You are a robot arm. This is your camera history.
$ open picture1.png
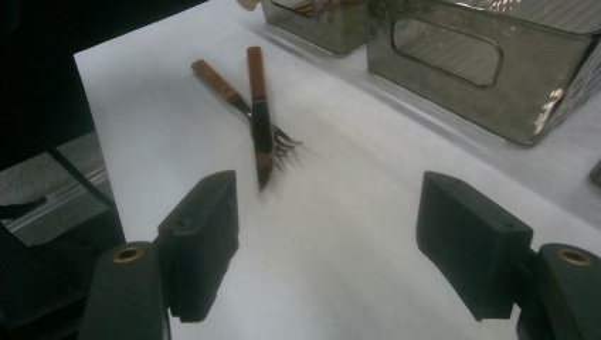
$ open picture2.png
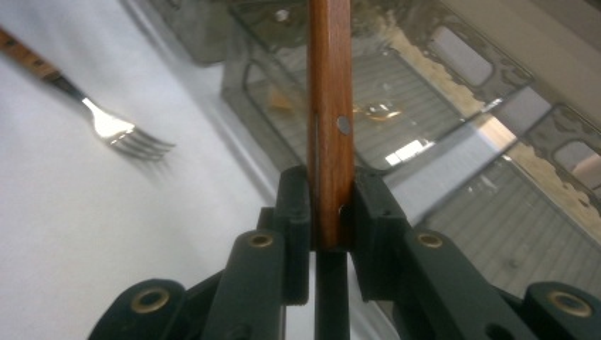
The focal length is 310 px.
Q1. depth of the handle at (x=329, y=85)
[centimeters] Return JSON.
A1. {"result_cm": 8.1}

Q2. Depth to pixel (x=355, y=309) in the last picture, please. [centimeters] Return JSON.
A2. {"result_cm": 19.5}

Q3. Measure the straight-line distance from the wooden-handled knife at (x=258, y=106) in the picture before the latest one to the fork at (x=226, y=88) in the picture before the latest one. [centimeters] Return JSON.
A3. {"result_cm": 4.8}

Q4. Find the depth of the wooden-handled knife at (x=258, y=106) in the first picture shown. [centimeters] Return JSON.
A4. {"result_cm": 26.6}

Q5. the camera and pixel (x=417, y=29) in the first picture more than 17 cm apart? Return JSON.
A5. {"result": true}

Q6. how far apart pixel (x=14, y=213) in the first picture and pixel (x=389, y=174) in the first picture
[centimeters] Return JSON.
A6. {"result_cm": 151.4}

